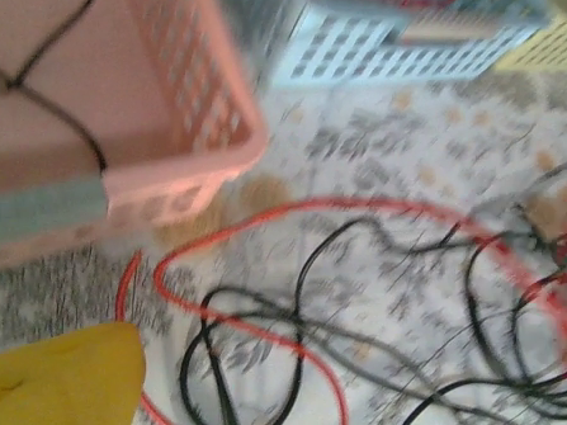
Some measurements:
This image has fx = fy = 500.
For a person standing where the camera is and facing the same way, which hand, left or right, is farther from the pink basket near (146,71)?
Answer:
Right
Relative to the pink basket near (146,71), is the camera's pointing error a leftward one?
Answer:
No
